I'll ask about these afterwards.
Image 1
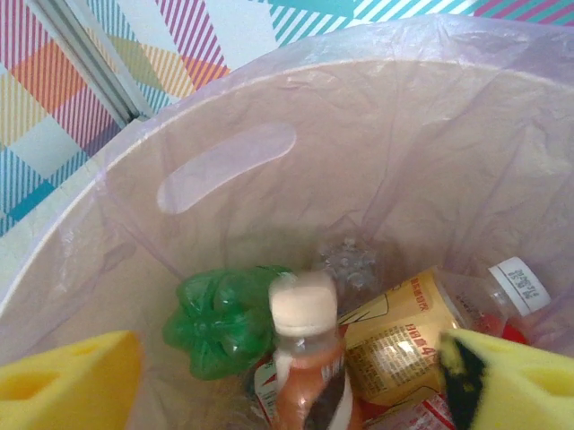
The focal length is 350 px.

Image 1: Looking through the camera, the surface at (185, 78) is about 50.2cm away.
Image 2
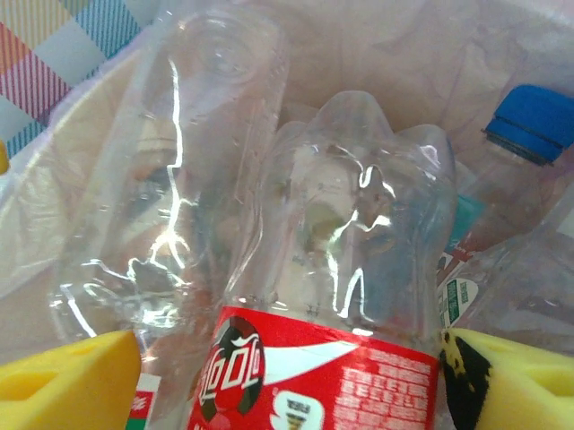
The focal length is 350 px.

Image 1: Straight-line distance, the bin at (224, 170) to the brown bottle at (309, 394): 12.8cm.
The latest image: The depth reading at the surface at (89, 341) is 8.4cm.
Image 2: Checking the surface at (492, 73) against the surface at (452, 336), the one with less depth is the surface at (452, 336).
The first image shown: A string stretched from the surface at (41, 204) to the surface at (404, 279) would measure 60.2cm.
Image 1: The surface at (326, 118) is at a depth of 20.1cm.
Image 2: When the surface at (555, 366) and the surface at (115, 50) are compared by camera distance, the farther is the surface at (115, 50).
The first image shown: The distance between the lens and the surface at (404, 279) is 31.2cm.
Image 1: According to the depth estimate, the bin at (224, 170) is 20.9cm from the camera.
